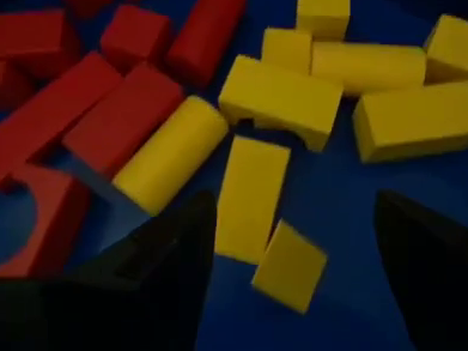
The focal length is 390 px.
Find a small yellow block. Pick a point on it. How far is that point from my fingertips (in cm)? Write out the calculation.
Where the fingertips would meet: pixel (296, 203), depth ≈ 10.9 cm
Small yellow block: pixel (287, 273), depth ≈ 18.6 cm
Ahead = object depth - fingertip depth = 18.6 - 10.9 = 7.7 cm
Right of the fingertips ≈ 0.3 cm
Down from the fingertips ≈ 4.7 cm
Total distance = √(ahead² + right² + down²) = √(7.7² + 0.3² + 4.7²) = 9.0 cm
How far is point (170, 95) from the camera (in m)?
0.202
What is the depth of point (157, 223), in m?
0.080
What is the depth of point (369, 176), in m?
0.210
